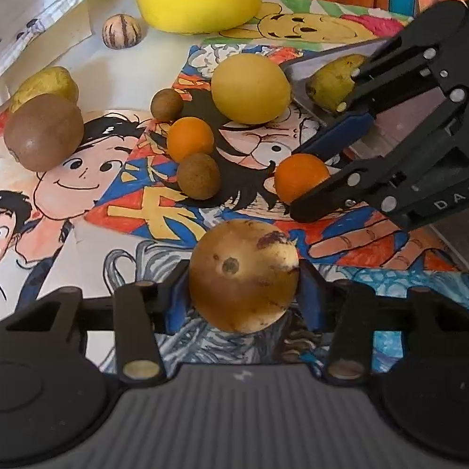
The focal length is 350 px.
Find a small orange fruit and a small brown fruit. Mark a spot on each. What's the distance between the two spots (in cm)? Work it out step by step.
Small orange fruit: at (300, 172), depth ≈ 19.9 cm
Small brown fruit: at (198, 176), depth ≈ 20.9 cm
Gap in the image plane ≈ 6.0 cm
Depth gap = 20.9 - 19.9 = 1.0 cm
Distance = √(gap in the image plane² + depth gap²) = √(6.0² + 1.0²) = 6.1 cm
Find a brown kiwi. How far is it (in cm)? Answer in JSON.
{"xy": [43, 132], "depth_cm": 22.2}
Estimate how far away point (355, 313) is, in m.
0.08
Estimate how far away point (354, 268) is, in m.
0.18
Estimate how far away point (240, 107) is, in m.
0.26
